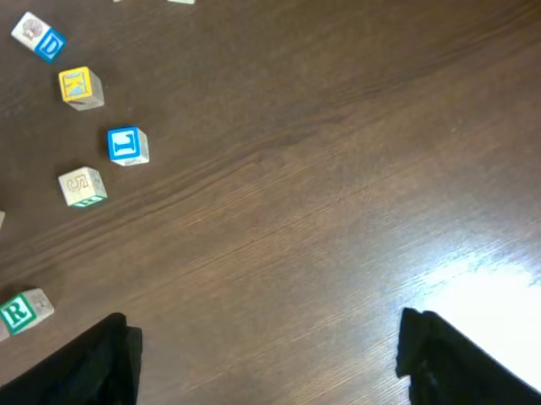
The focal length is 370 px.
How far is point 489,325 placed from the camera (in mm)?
385

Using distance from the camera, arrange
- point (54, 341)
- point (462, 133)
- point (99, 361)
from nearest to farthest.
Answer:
point (99, 361) < point (54, 341) < point (462, 133)

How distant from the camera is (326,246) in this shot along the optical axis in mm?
383

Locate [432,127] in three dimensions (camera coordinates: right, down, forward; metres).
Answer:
(0.171, -0.080, 0.397)

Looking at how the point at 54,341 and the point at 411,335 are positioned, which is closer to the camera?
the point at 411,335

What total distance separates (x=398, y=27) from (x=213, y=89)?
21.2 centimetres

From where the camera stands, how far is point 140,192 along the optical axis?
0.379 m

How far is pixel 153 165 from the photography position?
1.250ft

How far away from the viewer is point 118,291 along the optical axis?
1.216 feet

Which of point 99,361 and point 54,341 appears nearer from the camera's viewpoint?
point 99,361

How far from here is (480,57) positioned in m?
0.405

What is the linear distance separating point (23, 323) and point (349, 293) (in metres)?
0.323

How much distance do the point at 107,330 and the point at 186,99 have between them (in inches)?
13.43

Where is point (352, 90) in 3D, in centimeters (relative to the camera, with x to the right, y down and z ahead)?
(8.7, -12.0, 39.6)

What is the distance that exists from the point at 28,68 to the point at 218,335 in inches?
14.00

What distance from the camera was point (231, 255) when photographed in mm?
378

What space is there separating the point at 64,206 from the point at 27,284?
90mm

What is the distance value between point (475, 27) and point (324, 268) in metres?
0.309

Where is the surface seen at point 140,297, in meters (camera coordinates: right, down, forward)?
(-0.135, 0.099, 0.371)

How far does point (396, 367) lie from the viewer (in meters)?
0.372

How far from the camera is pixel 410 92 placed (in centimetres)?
39.9

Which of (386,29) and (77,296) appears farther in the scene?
(386,29)

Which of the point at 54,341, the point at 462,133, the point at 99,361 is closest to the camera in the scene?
the point at 99,361
